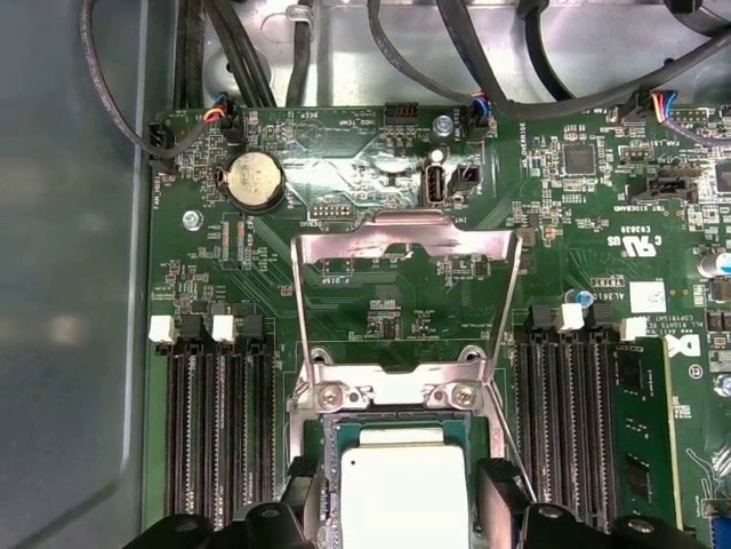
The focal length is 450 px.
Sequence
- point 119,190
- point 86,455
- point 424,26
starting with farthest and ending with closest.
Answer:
point 424,26 > point 119,190 > point 86,455

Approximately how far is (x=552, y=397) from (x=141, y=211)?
0.16m

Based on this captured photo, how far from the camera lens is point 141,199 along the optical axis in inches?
6.46

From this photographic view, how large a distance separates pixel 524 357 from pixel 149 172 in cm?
15.4

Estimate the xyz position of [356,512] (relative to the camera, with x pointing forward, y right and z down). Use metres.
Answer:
(0.149, -0.002, 0.077)

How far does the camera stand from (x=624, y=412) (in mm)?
151

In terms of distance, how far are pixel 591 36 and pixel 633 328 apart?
129 millimetres

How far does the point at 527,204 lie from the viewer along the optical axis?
0.17 meters

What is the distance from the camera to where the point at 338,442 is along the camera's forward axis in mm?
155

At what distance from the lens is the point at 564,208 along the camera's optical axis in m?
0.17

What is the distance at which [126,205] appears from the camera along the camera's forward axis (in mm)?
157

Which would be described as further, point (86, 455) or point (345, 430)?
point (345, 430)

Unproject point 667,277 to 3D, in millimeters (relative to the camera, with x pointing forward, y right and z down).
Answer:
(167, 113, -1)

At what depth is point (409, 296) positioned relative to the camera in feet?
0.54

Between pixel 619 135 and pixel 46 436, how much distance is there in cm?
21.2

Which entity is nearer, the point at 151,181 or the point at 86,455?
the point at 86,455

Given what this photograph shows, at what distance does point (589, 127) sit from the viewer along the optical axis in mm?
173

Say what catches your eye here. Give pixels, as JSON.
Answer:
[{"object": "cpu cover", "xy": [406, 229]}]
